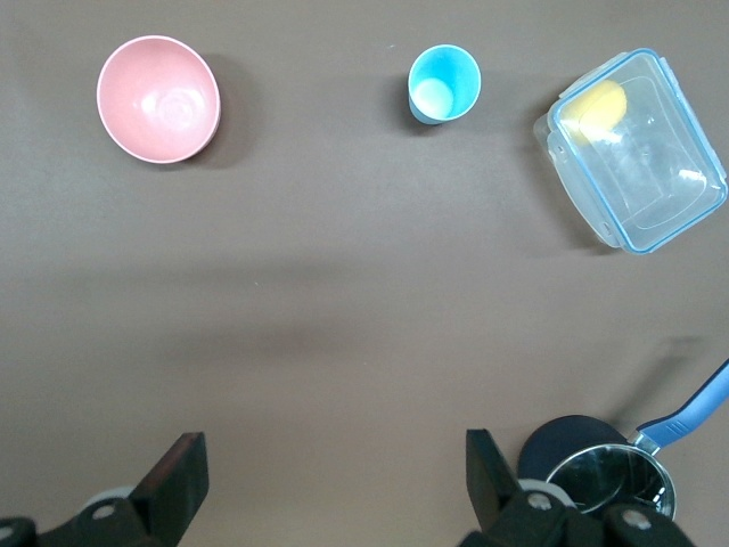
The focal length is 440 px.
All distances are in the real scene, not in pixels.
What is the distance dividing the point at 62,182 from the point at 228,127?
0.22 metres

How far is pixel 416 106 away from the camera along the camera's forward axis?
0.47m

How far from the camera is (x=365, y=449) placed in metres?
0.60

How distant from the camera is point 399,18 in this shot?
1.703 ft

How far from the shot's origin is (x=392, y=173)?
54.7 cm

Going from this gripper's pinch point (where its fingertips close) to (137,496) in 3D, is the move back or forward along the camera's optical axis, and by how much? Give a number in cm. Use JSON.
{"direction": "back", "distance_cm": 4.9}

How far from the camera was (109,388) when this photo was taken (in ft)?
1.91

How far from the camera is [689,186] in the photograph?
499 mm

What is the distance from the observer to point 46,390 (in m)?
0.58

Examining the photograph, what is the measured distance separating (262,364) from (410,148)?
33.6cm

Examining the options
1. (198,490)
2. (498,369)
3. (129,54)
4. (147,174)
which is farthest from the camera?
(498,369)

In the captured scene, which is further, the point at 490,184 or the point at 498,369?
the point at 498,369

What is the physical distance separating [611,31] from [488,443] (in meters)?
0.58

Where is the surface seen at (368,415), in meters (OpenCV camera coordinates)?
(0.002, 0.189, 0.596)

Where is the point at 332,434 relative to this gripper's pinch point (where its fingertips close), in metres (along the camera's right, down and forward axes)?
(-0.037, 0.158, 0.436)

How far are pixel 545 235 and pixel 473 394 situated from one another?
0.757ft

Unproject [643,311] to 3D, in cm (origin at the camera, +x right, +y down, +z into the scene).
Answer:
(36.6, 4.8, 58.0)

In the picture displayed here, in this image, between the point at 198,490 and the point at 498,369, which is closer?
the point at 198,490

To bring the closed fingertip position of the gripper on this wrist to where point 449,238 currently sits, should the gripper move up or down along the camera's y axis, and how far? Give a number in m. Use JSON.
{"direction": "up", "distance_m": 0.106}

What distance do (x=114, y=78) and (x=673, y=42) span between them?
65.7cm

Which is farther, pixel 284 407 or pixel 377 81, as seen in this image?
pixel 284 407

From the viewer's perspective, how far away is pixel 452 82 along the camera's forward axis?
1.694 ft

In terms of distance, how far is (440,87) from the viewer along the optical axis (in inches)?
20.83

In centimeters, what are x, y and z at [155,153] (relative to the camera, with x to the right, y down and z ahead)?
(-24.5, -14.1, 50.8)

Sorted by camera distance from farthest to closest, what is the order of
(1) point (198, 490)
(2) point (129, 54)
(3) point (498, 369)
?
1. (3) point (498, 369)
2. (2) point (129, 54)
3. (1) point (198, 490)

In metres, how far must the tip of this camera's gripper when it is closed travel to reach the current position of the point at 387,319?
0.41

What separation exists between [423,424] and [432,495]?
109 mm
